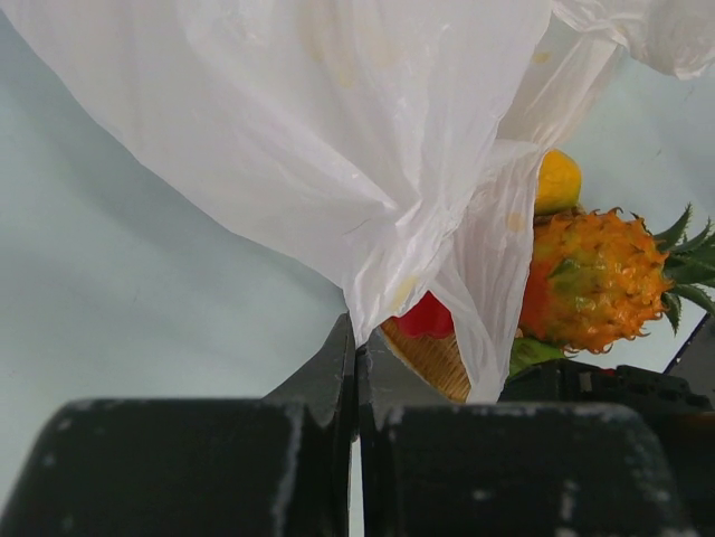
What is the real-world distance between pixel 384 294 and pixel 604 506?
0.114m

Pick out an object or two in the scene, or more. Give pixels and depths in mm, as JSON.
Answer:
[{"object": "pineapple", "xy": [588, 279], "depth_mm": 265}, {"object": "mango", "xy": [556, 179], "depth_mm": 291}, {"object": "white plastic bag", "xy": [335, 134], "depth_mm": 180}]

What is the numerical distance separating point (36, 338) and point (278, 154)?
8.91 inches

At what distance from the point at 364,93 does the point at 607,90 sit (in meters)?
0.298

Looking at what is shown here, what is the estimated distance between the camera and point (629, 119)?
1.255 feet

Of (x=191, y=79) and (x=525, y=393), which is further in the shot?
(x=525, y=393)

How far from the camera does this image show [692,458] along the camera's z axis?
0.170 metres

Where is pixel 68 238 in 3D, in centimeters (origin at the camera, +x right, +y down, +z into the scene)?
(-18.7, -1.7, 27.8)

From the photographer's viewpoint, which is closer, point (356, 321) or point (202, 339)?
point (356, 321)

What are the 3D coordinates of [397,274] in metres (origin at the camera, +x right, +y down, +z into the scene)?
(0.013, 0.003, 0.148)

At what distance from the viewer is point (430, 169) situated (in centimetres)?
17.2

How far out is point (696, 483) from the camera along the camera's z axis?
167 millimetres

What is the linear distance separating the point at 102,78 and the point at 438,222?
18.7 cm

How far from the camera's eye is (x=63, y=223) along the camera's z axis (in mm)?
276

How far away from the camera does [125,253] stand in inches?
11.35

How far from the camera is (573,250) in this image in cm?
27.1

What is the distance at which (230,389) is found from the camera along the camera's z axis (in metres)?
0.321

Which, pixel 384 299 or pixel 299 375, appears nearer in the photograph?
pixel 299 375
